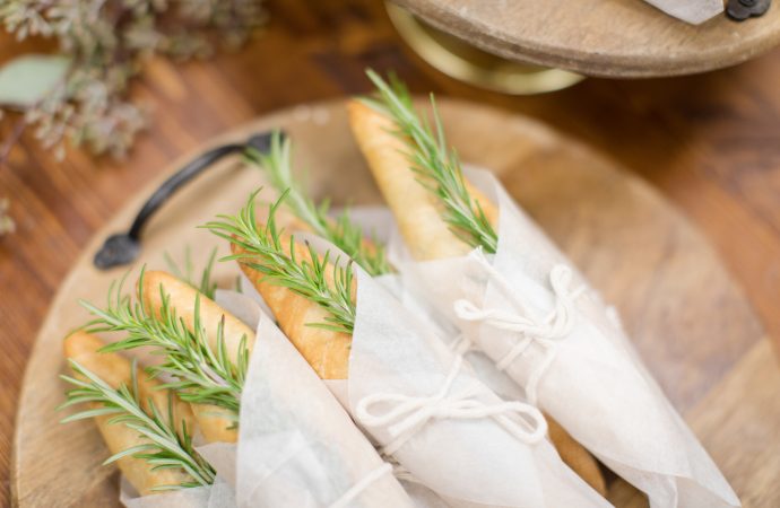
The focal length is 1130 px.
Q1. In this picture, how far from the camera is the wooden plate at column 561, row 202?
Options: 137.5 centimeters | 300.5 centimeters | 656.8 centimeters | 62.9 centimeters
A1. 62.9 centimeters

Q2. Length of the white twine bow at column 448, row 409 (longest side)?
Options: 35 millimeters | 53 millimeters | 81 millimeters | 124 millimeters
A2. 81 millimeters

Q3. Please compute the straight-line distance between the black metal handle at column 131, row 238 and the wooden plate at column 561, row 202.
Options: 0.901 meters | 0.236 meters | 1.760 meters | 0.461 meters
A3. 0.236 meters

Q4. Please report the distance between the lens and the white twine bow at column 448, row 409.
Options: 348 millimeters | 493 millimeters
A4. 493 millimeters

